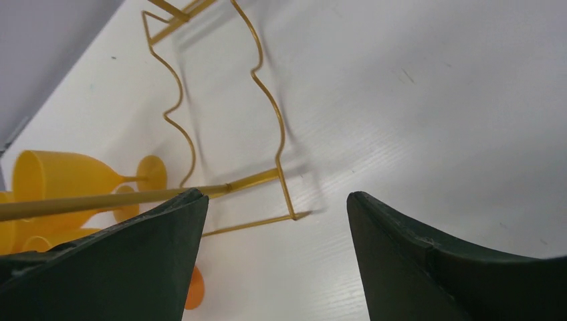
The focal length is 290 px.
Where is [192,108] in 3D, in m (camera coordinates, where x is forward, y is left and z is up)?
(0.433, 0.133, 0.076)

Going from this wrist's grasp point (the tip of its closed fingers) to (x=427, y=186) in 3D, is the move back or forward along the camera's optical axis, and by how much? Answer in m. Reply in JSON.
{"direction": "forward", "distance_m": 0.134}

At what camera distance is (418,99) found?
0.288 meters

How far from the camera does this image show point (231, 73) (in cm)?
39.9

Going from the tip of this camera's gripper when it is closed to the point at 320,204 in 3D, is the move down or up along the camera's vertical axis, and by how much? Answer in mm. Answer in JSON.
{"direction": "down", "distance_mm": 35}

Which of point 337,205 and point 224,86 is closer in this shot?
point 337,205

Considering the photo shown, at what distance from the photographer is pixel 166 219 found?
99 millimetres

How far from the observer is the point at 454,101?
0.895ft

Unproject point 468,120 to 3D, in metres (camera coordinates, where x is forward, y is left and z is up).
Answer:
(0.267, -0.175, 0.037)

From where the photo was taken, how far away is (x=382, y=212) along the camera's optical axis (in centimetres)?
10.7

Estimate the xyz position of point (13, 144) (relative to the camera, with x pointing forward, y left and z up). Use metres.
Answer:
(0.731, 0.686, 0.039)

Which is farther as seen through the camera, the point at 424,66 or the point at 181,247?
the point at 424,66

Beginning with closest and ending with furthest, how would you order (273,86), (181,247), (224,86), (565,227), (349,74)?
(181,247) → (565,227) → (349,74) → (273,86) → (224,86)

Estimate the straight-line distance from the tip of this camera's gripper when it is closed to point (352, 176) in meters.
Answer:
0.188

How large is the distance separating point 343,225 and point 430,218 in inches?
3.50

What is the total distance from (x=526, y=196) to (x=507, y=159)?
0.035 meters

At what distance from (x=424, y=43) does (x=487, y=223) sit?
182 mm

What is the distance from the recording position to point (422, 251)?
72 millimetres

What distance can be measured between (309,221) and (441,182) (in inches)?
5.80

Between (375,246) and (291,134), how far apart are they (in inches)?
10.07

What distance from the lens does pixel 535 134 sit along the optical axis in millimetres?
244

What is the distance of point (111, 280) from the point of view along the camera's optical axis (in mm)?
67

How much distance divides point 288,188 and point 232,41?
8.59 inches

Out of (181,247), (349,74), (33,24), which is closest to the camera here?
(181,247)

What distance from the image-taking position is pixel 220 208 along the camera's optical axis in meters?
0.407

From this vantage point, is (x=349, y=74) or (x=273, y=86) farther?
(x=273, y=86)

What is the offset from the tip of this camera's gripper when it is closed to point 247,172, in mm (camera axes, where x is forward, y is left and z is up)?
(237, 43, 1)
